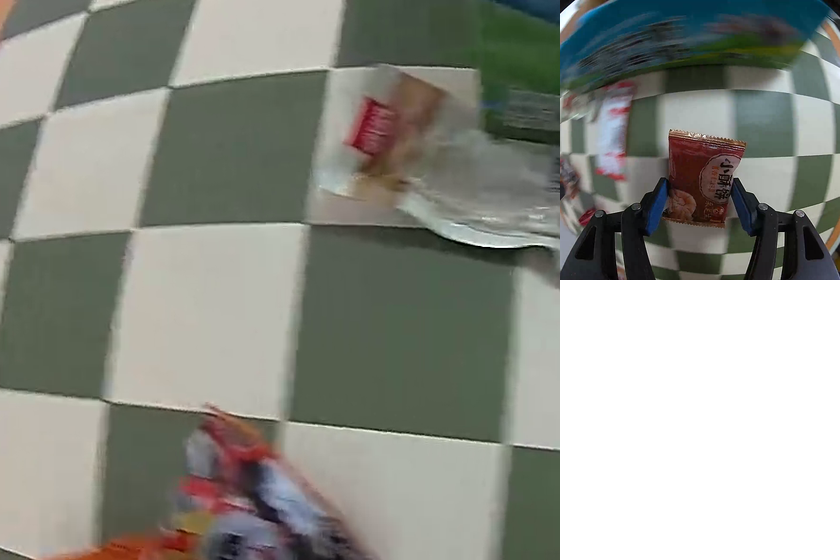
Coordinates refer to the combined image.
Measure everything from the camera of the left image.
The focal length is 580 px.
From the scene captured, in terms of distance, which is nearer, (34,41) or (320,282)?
(320,282)

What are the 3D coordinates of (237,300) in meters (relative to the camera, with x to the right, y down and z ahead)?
(-0.015, 0.007, 0.207)

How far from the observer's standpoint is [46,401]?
225mm

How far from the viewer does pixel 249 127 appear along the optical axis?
0.23 m

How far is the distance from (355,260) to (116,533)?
133mm

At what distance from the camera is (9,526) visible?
0.22 m

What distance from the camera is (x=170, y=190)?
23.2 cm

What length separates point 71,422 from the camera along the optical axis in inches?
8.55

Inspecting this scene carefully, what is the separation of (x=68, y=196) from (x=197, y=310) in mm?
94

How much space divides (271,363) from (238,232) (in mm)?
51

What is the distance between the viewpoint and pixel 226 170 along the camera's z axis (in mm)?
226

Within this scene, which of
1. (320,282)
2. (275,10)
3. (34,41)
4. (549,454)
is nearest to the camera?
(549,454)

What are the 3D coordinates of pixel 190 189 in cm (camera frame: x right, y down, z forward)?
(-3.6, -3.7, 22.9)

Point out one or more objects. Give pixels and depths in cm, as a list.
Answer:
- pale pouch (481, 183): 18.3 cm

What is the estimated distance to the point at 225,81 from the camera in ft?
0.79

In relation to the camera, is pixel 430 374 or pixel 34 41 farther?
pixel 34 41

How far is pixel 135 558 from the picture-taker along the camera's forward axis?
15.6 cm

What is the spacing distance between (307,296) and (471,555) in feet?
0.33
